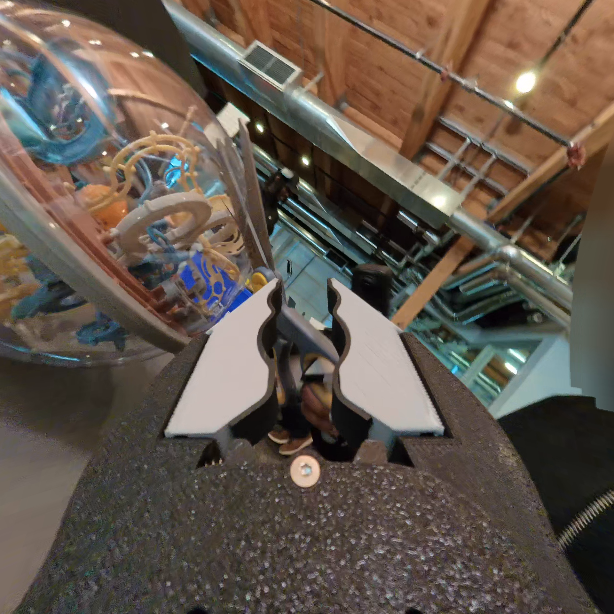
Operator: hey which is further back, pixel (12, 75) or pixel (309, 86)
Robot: pixel (309, 86)
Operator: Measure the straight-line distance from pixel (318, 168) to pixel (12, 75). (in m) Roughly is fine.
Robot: 5.1
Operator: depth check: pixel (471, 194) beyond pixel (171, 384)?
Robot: Yes.
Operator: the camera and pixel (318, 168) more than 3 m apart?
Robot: Yes.
